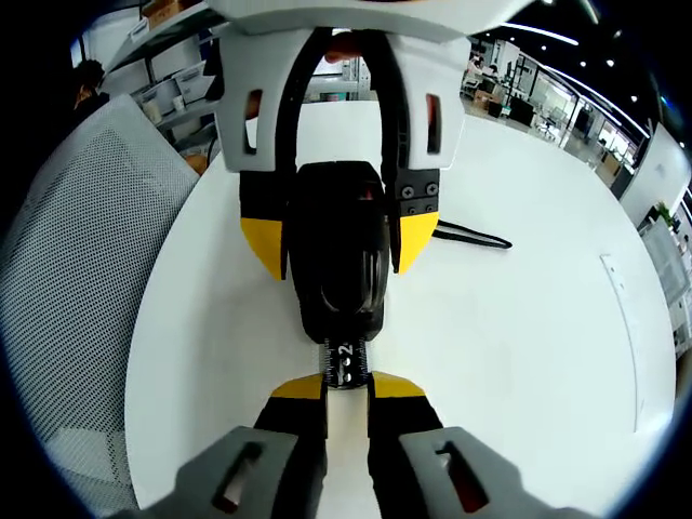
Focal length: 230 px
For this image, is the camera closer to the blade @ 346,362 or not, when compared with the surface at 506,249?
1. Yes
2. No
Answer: 1
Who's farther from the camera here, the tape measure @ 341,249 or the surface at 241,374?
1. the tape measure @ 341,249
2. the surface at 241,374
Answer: 2
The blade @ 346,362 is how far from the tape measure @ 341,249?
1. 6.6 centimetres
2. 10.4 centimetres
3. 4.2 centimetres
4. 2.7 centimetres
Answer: 1
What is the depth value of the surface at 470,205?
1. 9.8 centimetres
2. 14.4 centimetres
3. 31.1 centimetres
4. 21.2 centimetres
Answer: 4
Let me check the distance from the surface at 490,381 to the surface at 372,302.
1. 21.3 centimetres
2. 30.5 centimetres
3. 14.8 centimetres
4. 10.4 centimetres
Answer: 4
